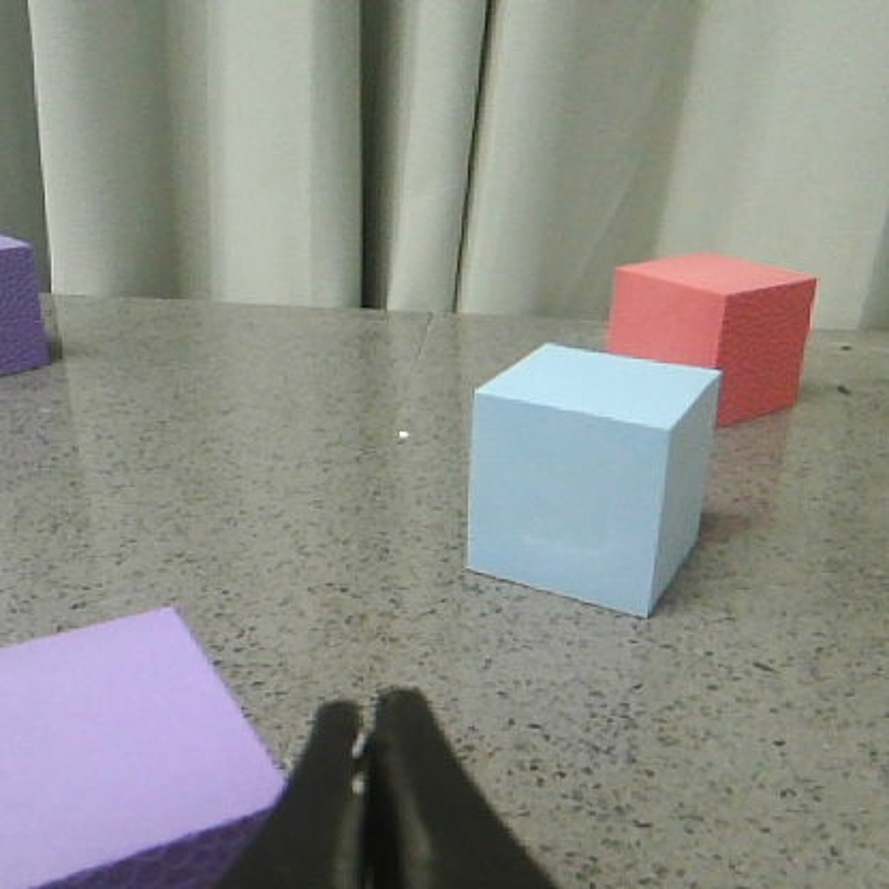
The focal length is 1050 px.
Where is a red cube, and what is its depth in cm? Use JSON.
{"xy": [714, 325], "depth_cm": 43.9}
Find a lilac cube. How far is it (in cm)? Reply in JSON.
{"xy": [37, 796], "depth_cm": 15.3}
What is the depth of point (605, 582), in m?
0.32
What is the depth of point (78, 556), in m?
0.35
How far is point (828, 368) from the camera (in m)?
0.54
